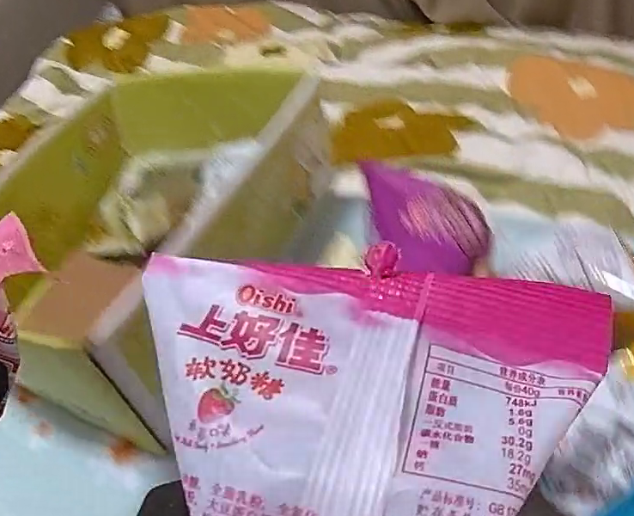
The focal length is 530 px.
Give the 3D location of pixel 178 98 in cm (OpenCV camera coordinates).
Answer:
(-13.1, -15.3, 47.5)

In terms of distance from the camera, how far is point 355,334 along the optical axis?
0.091m

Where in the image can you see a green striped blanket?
[579, 108]

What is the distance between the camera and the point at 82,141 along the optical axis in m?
0.487

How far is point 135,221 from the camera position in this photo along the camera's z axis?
45.7 centimetres

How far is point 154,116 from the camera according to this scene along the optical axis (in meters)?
0.494

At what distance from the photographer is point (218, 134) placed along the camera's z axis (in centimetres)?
48.0

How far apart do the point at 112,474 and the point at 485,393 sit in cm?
29.0

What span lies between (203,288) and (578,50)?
113.1cm

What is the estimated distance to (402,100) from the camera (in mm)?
900

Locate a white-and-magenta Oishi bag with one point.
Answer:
(379, 450)

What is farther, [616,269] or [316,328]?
[616,269]

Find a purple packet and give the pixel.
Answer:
(423, 218)

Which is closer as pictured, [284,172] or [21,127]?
[284,172]

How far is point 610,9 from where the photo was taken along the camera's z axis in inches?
40.85

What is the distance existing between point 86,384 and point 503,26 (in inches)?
46.68

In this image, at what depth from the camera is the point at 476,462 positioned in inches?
3.05

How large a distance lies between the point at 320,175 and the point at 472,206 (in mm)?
152

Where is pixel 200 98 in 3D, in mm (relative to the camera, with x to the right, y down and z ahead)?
(-107, -149, 466)

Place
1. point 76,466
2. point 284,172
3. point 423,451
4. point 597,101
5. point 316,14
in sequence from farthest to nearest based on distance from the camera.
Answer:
1. point 316,14
2. point 597,101
3. point 284,172
4. point 76,466
5. point 423,451
